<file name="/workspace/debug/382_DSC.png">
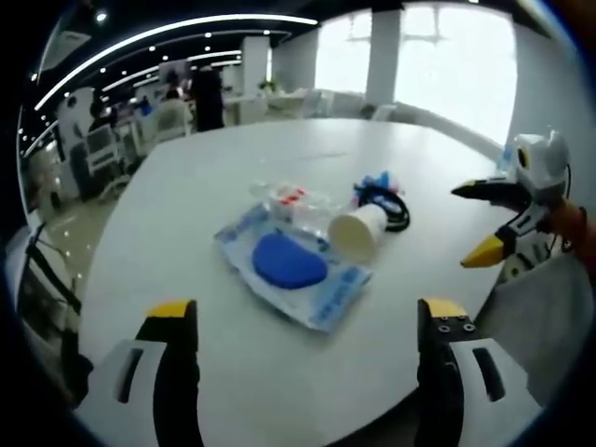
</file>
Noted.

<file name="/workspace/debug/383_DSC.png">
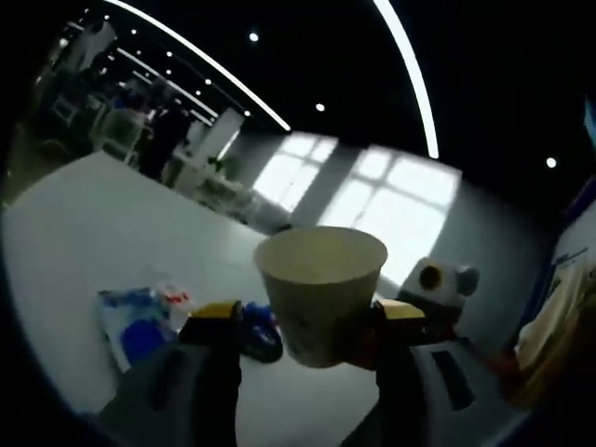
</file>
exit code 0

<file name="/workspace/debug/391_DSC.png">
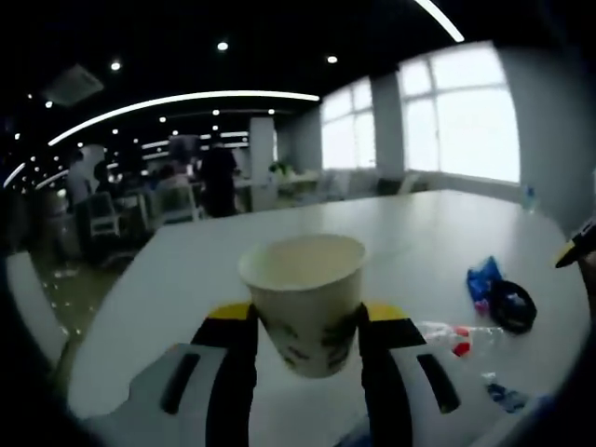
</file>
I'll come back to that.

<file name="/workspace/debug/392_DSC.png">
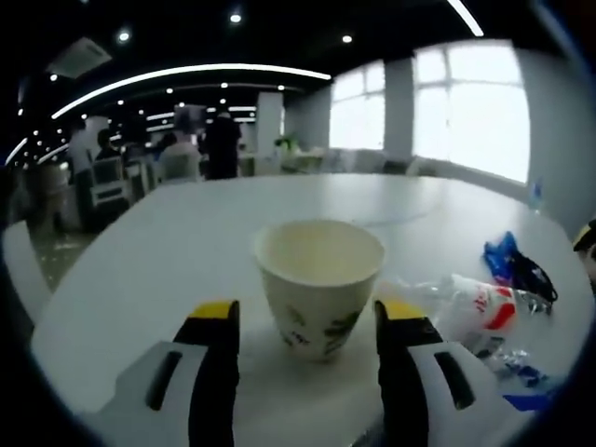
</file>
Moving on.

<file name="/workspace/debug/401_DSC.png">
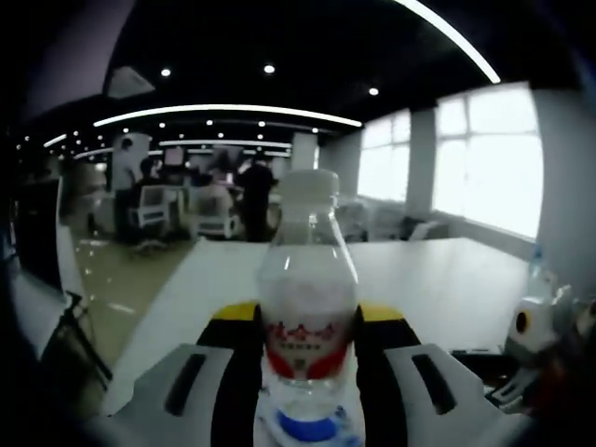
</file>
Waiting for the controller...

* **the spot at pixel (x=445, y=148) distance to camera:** 2216 mm
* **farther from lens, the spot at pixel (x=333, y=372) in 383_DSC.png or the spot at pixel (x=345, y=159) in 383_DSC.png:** The spot at pixel (x=345, y=159) in 383_DSC.png
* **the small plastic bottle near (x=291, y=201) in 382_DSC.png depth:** 303 mm
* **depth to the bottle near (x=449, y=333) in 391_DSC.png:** 119 mm
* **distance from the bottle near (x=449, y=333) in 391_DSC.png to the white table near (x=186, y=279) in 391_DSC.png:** 415 mm
